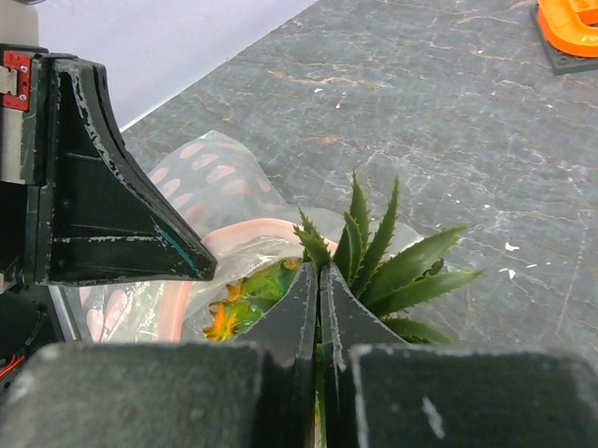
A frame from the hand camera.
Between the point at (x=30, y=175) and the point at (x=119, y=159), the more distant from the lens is the point at (x=119, y=159).
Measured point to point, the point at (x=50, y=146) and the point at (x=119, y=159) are 1 inch apart.
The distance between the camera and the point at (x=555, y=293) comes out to 12 inches.
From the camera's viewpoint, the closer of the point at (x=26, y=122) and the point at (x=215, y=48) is the point at (x=26, y=122).
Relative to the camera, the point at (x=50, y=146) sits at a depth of 7 inches.
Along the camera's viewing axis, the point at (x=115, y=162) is 7 inches out.
